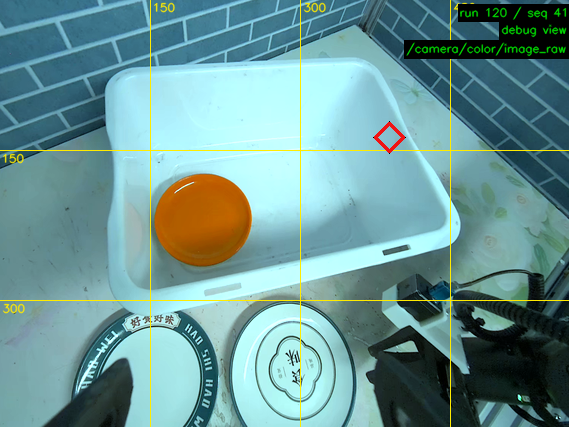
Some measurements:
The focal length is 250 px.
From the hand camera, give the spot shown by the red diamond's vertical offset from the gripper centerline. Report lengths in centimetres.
1.7 cm up.
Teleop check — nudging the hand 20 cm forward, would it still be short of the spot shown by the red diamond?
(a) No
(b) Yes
b
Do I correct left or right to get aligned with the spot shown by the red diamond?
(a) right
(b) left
a
